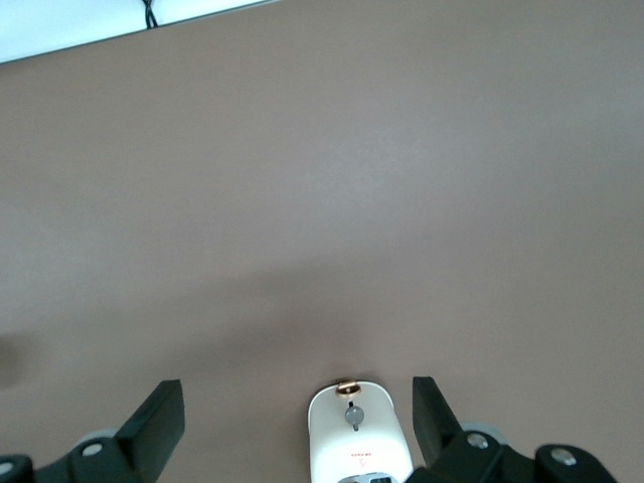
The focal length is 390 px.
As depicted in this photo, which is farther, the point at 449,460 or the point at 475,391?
the point at 475,391

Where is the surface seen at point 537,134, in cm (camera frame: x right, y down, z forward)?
(33.3, -17.0, 60.3)

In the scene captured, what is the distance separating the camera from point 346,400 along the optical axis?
0.574m

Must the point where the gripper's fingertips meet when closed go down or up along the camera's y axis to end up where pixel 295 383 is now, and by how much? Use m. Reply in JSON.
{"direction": "down", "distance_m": 0.169}

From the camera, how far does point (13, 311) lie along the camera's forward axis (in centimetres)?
61.8

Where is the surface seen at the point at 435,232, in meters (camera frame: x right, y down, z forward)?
(0.175, -0.016, 0.616)

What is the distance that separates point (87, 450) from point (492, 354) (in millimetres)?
637

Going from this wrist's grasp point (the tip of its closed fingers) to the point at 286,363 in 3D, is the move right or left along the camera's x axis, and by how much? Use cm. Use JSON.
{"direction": "left", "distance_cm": 5.1}

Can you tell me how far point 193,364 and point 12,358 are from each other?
29.2 centimetres

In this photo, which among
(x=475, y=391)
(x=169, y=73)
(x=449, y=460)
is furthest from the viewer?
(x=475, y=391)

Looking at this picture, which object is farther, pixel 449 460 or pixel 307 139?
pixel 307 139

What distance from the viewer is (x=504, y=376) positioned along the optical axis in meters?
0.632

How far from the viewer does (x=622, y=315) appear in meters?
0.625

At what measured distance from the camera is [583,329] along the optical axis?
2.057 ft

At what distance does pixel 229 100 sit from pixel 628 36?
2.024 ft

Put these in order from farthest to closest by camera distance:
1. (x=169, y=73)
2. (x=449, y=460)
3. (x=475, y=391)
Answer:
(x=475, y=391), (x=169, y=73), (x=449, y=460)

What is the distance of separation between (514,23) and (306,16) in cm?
31.9

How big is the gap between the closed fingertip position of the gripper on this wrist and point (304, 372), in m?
0.490

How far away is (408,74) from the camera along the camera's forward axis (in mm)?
596

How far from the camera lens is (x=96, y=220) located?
0.610 metres

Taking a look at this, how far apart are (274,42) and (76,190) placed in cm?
38.4

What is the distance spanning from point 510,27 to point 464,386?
0.569 meters

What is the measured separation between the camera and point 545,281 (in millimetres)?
621

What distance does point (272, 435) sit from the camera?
63.7cm

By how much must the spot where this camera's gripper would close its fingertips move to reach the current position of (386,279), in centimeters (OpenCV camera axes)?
(11.0, -0.2, 45.6)

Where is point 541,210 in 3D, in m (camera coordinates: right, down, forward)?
(0.344, -0.051, 0.612)
